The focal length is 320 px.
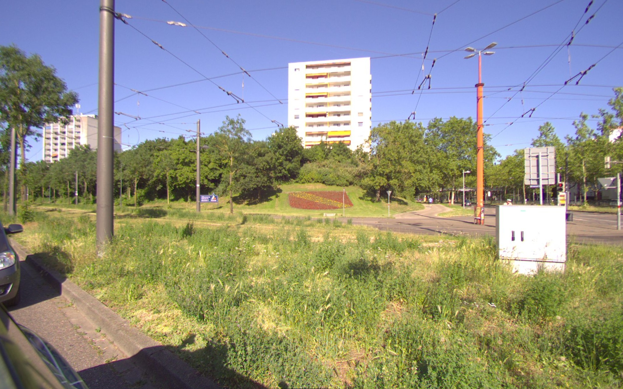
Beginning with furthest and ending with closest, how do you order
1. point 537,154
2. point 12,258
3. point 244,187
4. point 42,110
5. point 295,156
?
point 295,156
point 244,187
point 537,154
point 42,110
point 12,258

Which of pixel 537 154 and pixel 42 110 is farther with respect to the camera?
pixel 537 154

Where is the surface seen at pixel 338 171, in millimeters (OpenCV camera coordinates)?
(5403, -3480, 54237)

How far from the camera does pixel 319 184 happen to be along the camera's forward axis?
5433cm

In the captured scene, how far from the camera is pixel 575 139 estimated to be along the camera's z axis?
4518cm

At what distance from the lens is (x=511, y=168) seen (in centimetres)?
7667

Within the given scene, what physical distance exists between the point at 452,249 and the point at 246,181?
35.7m

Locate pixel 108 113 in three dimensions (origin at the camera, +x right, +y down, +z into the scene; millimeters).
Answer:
(-4355, -1704, 7110)

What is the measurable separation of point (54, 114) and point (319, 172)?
137 feet

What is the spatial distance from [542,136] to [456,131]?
59.9 feet

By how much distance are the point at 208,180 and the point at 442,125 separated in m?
51.7

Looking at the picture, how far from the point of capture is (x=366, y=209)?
4453 cm

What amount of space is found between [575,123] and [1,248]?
195ft

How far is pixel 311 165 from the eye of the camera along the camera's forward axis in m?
56.8

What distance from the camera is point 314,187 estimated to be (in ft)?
174

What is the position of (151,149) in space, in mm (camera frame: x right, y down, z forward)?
(-28956, -7944, 60188)

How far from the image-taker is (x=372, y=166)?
1977 inches

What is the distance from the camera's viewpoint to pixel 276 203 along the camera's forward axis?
1864 inches

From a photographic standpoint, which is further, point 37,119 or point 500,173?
point 500,173

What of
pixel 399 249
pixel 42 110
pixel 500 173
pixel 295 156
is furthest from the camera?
pixel 500 173

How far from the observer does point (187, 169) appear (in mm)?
52686

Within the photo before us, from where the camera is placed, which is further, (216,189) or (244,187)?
(216,189)

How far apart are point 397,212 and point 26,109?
3861 cm
